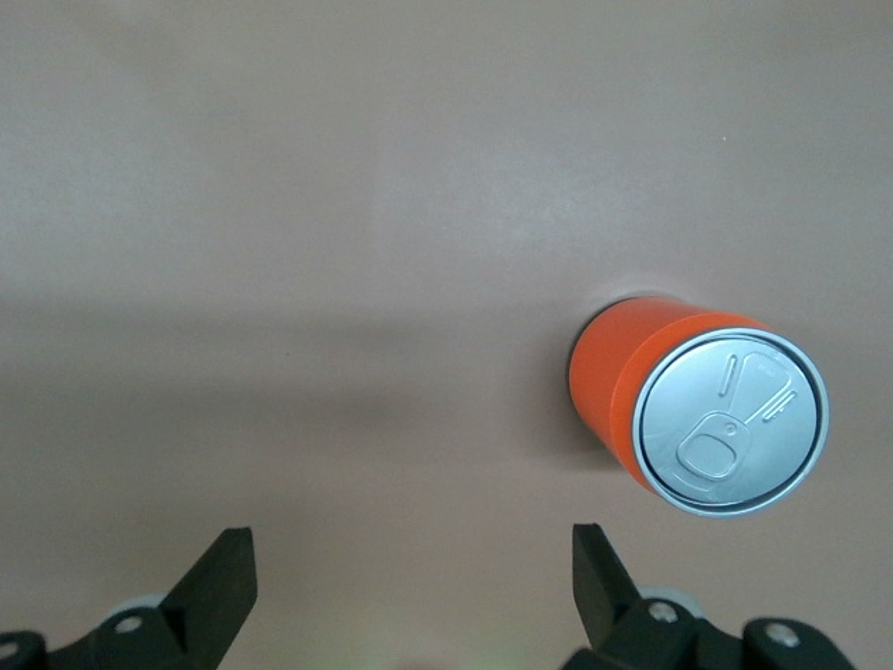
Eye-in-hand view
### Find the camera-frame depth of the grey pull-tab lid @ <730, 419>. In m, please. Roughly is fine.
Around 0.44m.

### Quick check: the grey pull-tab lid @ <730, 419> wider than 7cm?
Yes.

